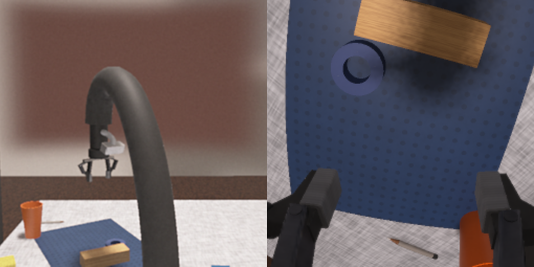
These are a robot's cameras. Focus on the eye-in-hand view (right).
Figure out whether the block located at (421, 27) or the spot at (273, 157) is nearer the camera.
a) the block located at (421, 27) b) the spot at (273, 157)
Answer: a)
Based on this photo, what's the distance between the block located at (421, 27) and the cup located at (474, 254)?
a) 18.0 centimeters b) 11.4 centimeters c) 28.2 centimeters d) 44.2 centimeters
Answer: c)
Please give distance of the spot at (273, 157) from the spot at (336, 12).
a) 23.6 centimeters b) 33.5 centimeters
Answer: a)
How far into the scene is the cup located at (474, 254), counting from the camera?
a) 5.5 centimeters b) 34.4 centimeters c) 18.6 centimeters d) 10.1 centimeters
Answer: b)
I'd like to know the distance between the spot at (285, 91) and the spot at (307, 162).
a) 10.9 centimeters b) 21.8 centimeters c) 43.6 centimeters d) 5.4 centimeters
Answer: a)
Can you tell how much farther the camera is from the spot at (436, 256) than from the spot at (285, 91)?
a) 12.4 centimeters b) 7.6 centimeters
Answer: a)
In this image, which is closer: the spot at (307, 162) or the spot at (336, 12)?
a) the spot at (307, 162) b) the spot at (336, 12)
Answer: b)
